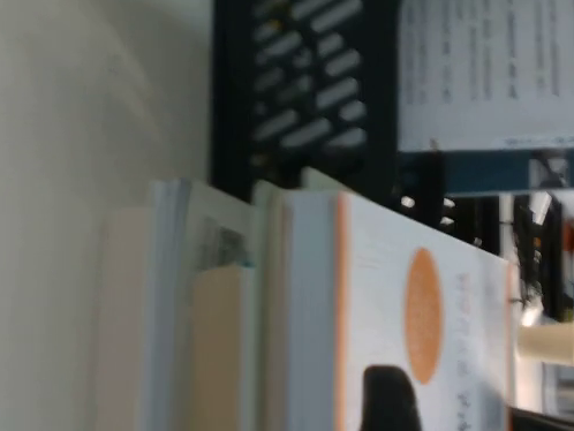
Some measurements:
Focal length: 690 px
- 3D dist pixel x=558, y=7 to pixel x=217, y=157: 180mm
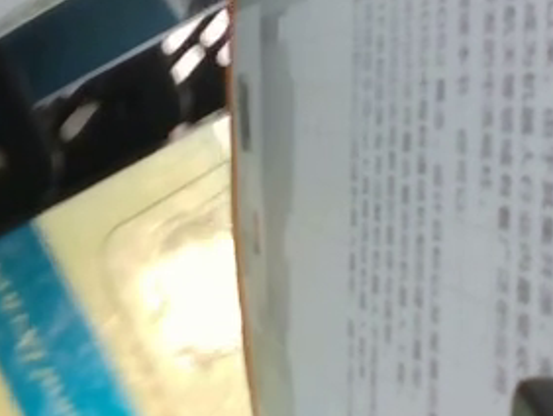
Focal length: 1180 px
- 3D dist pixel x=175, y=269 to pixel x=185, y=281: 6mm
